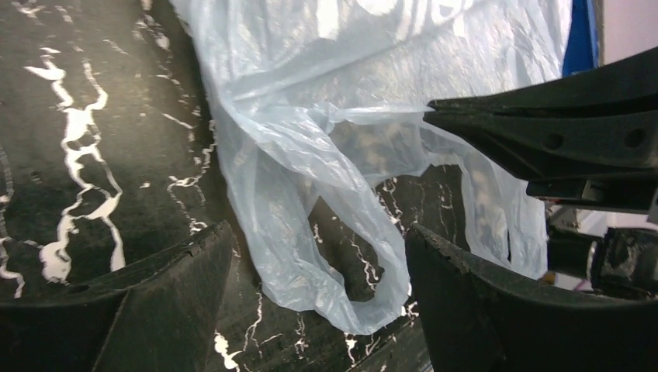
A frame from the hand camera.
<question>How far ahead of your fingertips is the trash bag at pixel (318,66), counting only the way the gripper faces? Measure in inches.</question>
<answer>about 5.5 inches</answer>
